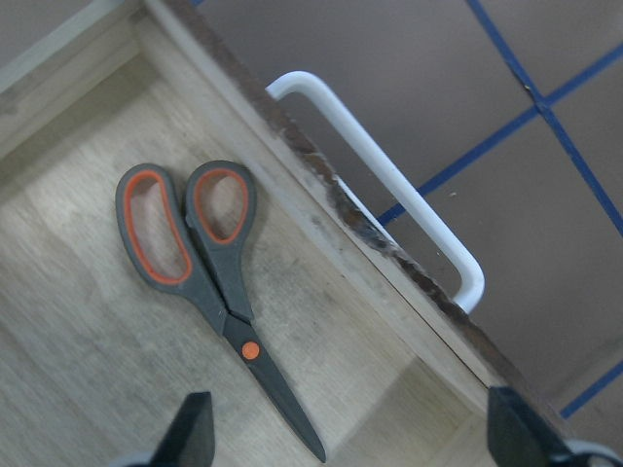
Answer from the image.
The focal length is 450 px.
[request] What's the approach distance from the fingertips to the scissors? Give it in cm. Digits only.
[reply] 9.5
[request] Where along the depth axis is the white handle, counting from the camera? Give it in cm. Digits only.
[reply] 23.7
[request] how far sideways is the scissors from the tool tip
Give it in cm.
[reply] left: 7.0
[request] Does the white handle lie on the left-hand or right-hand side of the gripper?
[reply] left
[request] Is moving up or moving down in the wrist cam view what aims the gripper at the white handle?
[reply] up
